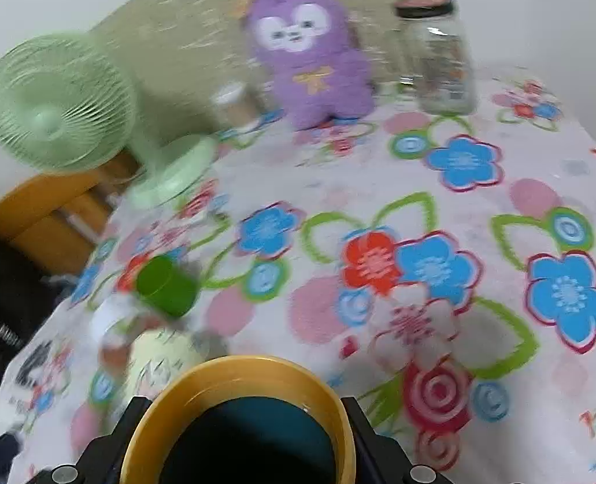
pixel column 273, row 58 vs pixel column 195, row 292 nearer camera	Pixel column 195, row 292
est. distance pixel column 259, row 35 to pixel column 111, row 43	26.2 cm
real distance pixel column 66, row 94 to pixel column 273, row 58	25.9 cm
